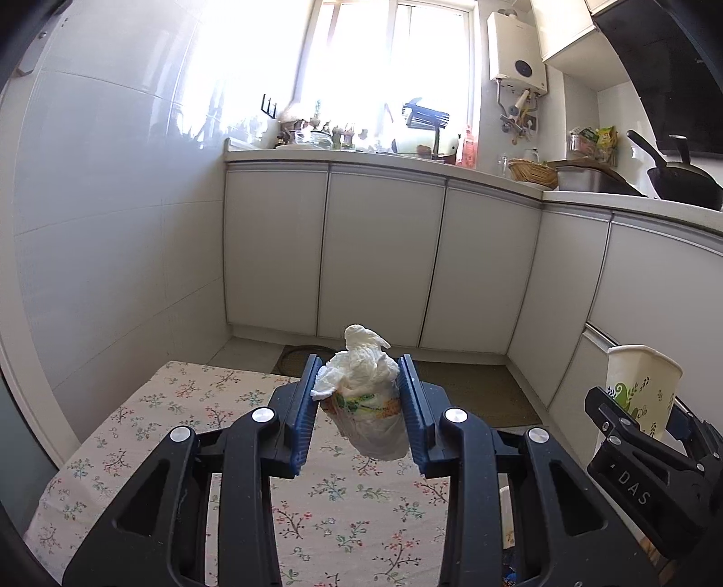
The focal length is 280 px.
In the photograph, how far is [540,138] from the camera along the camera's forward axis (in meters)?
1.19

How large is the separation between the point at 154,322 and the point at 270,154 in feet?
2.17

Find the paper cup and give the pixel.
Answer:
[642, 389]

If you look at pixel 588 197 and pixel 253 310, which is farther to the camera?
pixel 253 310

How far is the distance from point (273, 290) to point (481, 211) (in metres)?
0.82

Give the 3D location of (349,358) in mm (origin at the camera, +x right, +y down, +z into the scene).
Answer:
(-5, 26, 114)

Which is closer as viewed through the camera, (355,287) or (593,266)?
(593,266)

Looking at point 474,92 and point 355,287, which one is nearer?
point 355,287

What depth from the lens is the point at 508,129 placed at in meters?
1.22

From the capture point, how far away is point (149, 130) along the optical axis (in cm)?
44.5

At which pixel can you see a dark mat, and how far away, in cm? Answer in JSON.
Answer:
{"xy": [470, 389], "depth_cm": 95.1}

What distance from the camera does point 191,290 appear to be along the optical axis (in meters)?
0.80

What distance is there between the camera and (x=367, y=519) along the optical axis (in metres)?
0.27

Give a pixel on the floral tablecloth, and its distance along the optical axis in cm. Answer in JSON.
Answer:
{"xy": [149, 434], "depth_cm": 31.1}

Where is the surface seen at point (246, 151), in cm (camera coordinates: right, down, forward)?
(-41.0, -51.2, 83.9)

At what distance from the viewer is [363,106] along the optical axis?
134.8 cm

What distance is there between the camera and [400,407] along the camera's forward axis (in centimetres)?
10.3

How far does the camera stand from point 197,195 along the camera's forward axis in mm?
744

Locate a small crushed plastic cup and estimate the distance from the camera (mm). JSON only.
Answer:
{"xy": [371, 420], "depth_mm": 101}

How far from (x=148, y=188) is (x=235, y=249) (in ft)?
1.54

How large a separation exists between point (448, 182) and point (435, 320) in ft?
1.66
